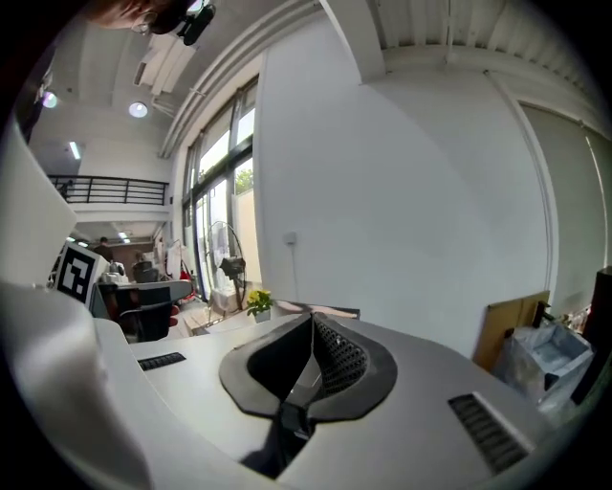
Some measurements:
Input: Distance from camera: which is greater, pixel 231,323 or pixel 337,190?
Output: My answer is pixel 337,190.
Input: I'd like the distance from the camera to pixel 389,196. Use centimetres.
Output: I'd estimate 76.0 cm.
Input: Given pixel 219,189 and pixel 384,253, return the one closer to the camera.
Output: Pixel 384,253 is closest.
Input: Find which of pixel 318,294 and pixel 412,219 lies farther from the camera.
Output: That's pixel 318,294.
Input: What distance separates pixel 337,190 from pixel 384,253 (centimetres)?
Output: Estimated: 49.5 cm.
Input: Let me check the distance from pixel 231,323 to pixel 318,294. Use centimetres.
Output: ~62.2 cm
